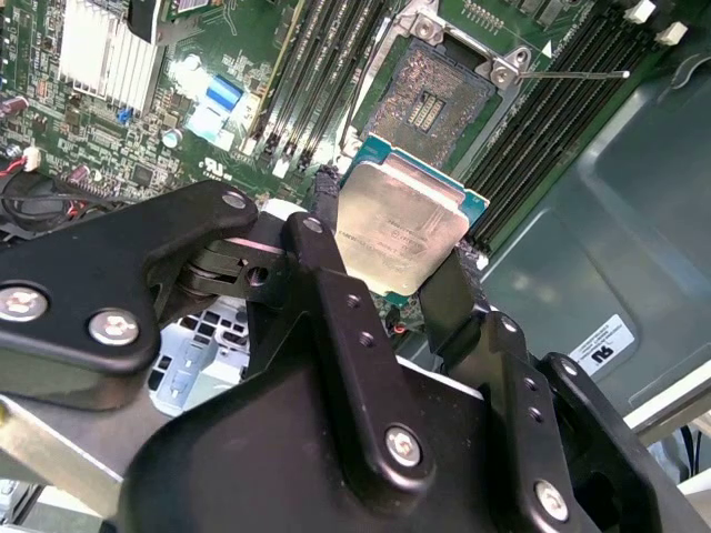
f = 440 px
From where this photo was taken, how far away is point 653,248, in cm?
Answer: 18.4 centimetres.
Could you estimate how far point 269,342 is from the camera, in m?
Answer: 0.099 metres.
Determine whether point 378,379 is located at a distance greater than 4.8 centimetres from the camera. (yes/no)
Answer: Yes.
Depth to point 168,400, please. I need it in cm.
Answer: 26.8 centimetres.
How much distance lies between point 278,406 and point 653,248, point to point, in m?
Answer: 0.184 metres.
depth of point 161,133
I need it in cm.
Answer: 25.2 centimetres.
